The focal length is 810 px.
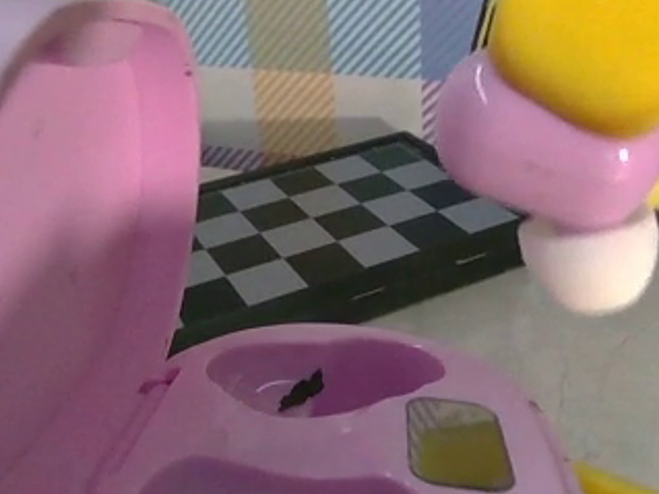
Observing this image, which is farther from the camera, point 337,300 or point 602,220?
point 337,300

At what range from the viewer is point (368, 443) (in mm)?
70

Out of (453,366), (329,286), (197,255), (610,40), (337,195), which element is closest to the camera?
(610,40)

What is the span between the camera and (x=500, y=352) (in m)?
0.496

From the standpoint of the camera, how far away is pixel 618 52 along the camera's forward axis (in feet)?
0.207

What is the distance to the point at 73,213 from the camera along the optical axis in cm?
7.6

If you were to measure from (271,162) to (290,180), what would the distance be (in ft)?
0.681

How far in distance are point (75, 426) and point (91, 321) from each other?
0.012 meters

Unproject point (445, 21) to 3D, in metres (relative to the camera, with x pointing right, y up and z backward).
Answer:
(0.100, 0.195, -0.693)

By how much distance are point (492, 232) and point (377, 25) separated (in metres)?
0.263

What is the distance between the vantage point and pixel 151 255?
9.0cm

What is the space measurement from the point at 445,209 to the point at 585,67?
1.686ft

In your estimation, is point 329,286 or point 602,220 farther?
point 329,286

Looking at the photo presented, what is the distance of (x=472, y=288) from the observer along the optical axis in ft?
1.838

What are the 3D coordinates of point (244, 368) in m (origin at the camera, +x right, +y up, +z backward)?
(-0.009, -0.013, -0.087)

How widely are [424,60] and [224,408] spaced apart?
674 mm

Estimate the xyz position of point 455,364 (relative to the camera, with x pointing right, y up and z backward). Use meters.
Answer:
(0.013, -0.012, -0.087)

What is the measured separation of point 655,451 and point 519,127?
15.59 inches

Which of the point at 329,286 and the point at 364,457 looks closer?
the point at 364,457

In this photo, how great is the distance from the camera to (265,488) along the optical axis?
6.7 centimetres

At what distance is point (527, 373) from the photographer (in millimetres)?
479

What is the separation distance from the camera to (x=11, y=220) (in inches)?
2.50

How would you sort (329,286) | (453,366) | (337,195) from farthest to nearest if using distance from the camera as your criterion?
1. (337,195)
2. (329,286)
3. (453,366)
